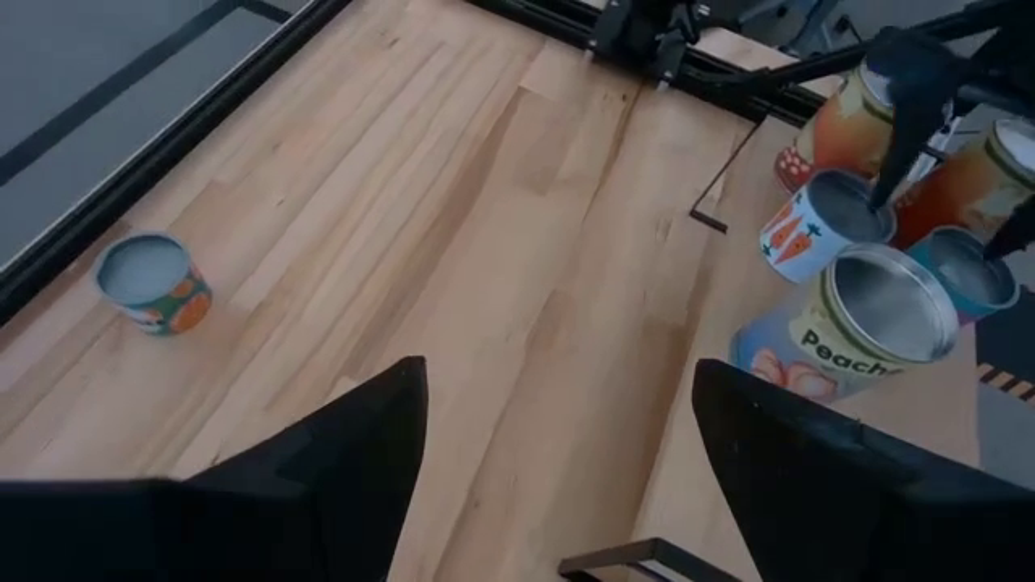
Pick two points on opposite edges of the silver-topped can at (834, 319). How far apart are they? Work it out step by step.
Physical size ≈ 5.8 cm
Edge pixels: (807, 284), (879, 379)
Size in pixels = sqrt((879 - 807)^2 + (379 - 284)^2) = 119 px
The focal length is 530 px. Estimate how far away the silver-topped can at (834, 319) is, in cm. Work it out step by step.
Depth = focal length * physical size / size in pixels = 530 * 5.8 / 119 = 25.8 cm
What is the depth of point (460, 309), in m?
0.493
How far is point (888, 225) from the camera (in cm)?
35.0
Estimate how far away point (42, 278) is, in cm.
42.9
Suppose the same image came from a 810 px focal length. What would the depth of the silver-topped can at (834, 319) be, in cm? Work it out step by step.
Depth = focal length * physical size / size in pixels = 810 * 5.8 / 119 = 39.5 cm
